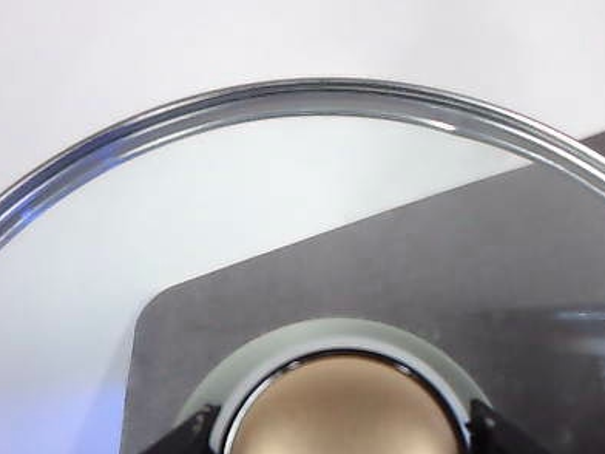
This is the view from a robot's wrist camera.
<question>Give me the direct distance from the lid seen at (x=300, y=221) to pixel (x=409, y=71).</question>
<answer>Roughly 0.199 m.</answer>
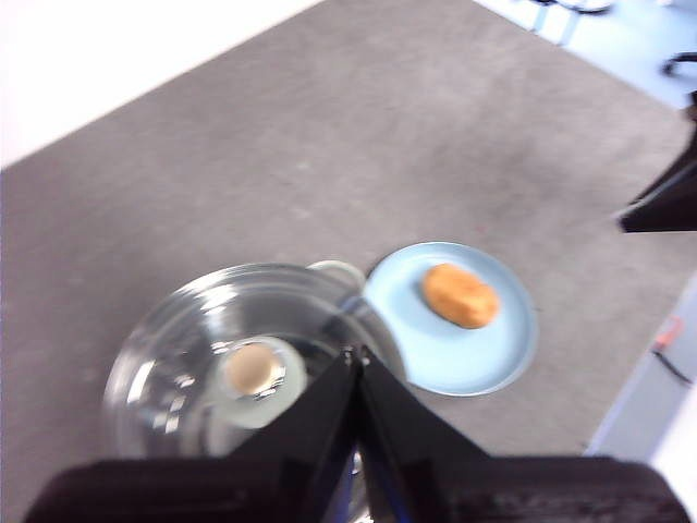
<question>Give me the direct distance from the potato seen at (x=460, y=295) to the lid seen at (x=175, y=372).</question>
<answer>Roughly 0.313 m.</answer>
